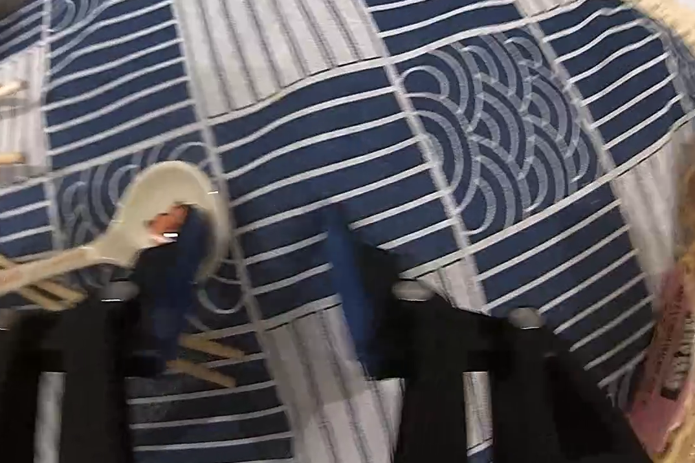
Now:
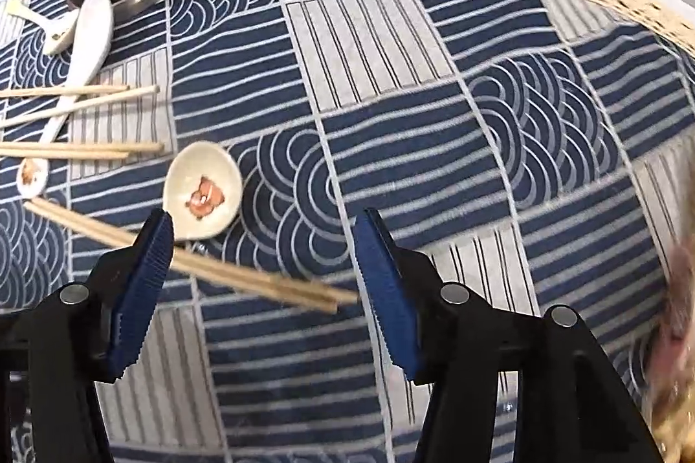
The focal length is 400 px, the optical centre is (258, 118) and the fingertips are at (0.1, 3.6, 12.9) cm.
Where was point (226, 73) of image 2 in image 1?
[103, 72]
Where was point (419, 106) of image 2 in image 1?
[333, 100]
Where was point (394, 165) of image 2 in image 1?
[300, 182]
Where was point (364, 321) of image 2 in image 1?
[271, 383]
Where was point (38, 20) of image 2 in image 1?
out of view
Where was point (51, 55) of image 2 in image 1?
out of view
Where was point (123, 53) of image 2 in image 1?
[1, 54]
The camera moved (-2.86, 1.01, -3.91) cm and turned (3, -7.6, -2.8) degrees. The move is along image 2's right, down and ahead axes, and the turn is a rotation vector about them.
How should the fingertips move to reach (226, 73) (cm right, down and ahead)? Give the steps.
In image 1: (103, 72)
Lens distortion: too large to triangulate
Depth by eye ≈ 21.4 cm
Right of the camera = (x - centre x) × depth / focal length = (226 - 258) × 21.4 / 400 = -1.7 cm
Down from the camera = (y - centre y) × depth / focal length = (73 - 118) × 21.4 / 400 = -2.4 cm
Offset = (right, down, depth) - fingertips = (-1.7, -2.4, 21.4) - (0.1, 3.6, 12.9) = (-1.8, -6.0, 8.5) cm
Between the fingers? no
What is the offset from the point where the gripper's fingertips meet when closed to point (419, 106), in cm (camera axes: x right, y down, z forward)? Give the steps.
In image 1: (333, 100)
Lens distortion: too large to triangulate
Depth by eye ≈ 17.5 cm
Right of the camera ≈ 7.5 cm
Down from the camera ≈ -0.6 cm
Offset = (right, down, depth) - fingertips = (7.5, -0.6, 17.5) - (0.1, 3.6, 12.9) = (7.4, -4.2, 4.6) cm
Between the fingers? no
